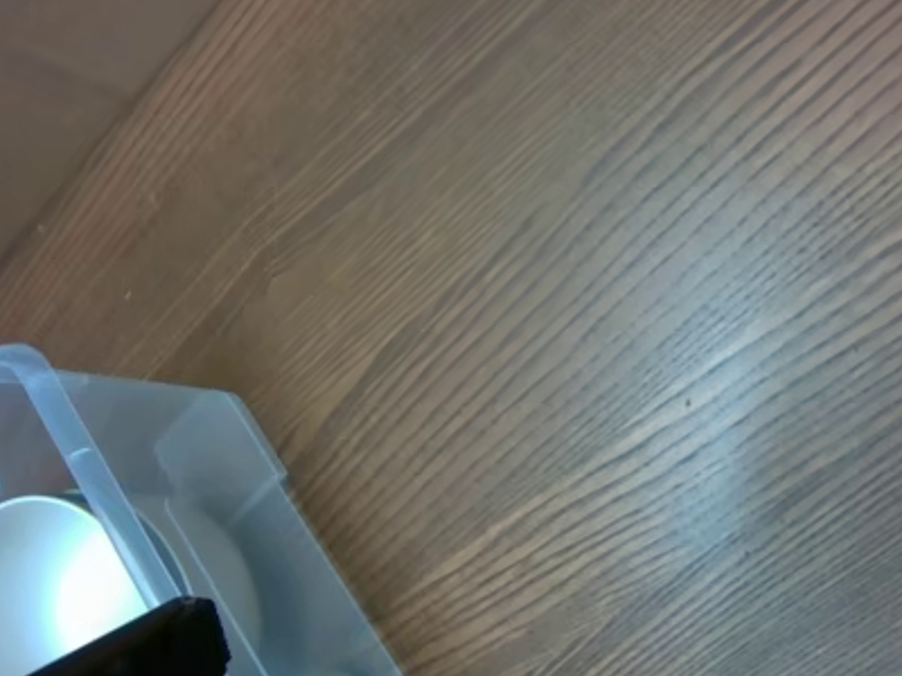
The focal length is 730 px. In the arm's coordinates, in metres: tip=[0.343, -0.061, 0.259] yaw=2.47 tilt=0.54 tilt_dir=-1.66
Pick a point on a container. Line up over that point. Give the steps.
Container: pixel (147, 447)
Spot straight below the gripper: (740, 455)
Error right in the image ≈ -0.290 m
Error up in the image ≈ 0.000 m
Image right, in the arm's axes = (cos(yaw), sin(yaw)) = (cos(2.47), sin(2.47)) = (-0.783, 0.622)
Image up, in the arm's axes = (-sin(yaw), cos(yaw)) = (-0.622, -0.783)
Move = error right × image right + error up × image up = -0.290 × (-0.783, 0.622) + 0.000 × (-0.622, -0.783) = (0.227, -0.180) m
New position = tip + move = (0.343, -0.061) + (0.227, -0.180) = (0.570, -0.241) m
Length of the move = √(0.227² + (-0.180)²) = 0.290 m
Already lined up (within 0.02 m)? 0.290 ≥ 0.02, so no
